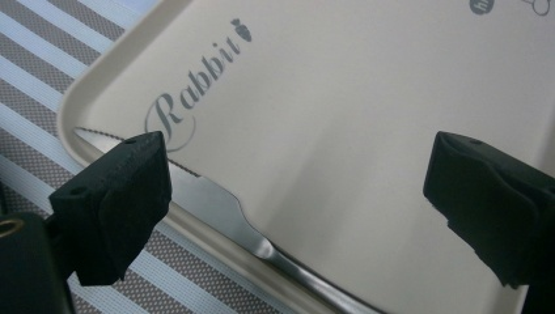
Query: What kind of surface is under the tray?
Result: The tray is resting on a striped, woven-looking cloth or mat.
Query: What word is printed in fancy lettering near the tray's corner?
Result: The word printed there is "Rabbit".
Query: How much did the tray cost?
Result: The photo can't show what the tray cost.
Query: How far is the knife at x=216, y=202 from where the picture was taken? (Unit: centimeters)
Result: Looks like 15.9 centimetres.
